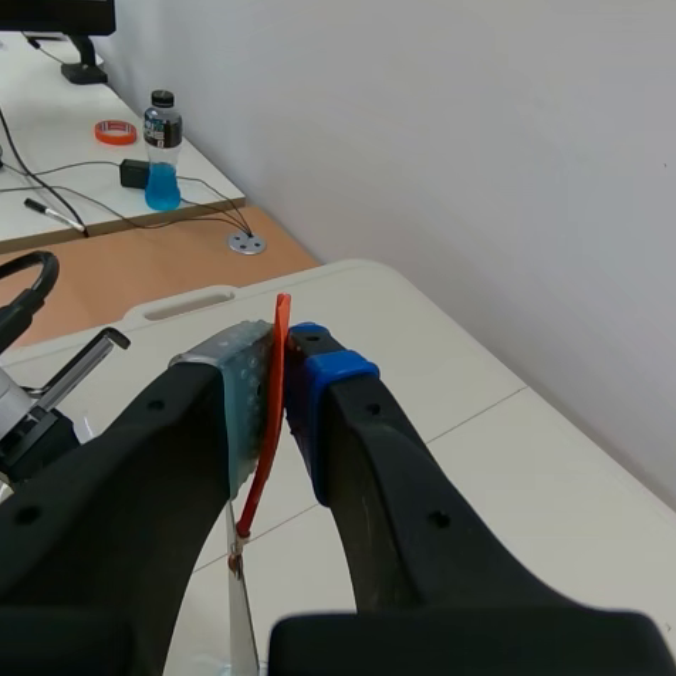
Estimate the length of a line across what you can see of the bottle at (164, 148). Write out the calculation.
Physical span ≈ 22.3 cm
Opposite edges: (164, 91), (164, 210)
Span in the image = 210 - 91 = 119 px
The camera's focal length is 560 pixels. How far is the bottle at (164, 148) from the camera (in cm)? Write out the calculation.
Distance from the camera = focal length × physical span / span in the image = 560 × 22.3 / 119 = 104.9 cm
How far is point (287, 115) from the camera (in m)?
1.005
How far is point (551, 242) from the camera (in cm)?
68.3
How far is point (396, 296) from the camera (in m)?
0.696
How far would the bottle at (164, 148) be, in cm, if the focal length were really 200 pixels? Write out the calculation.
Distance from the camera = focal length × physical span / span in the image = 200 × 22.3 / 119 = 37.5 cm
